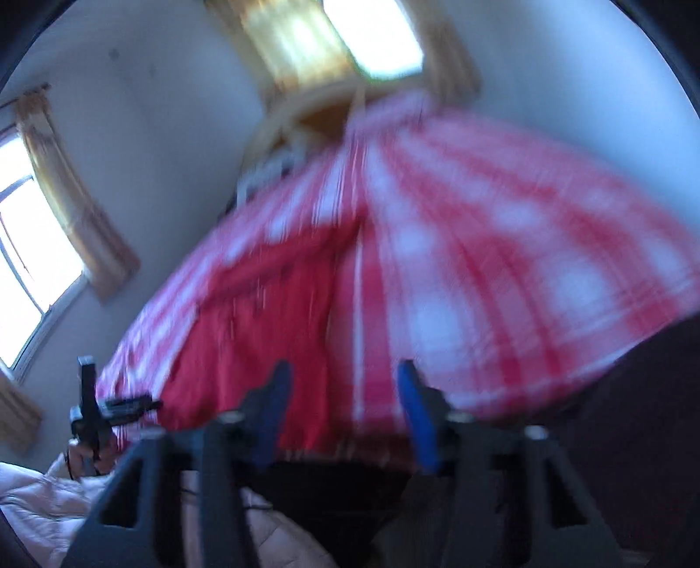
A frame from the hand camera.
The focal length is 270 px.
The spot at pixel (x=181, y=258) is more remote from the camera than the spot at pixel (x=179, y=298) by 1.11 m.
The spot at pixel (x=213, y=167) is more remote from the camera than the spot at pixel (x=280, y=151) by 0.40 m.
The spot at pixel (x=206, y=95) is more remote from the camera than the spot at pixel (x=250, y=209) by 0.23 m.
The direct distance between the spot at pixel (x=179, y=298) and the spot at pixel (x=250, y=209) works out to 0.67 m.
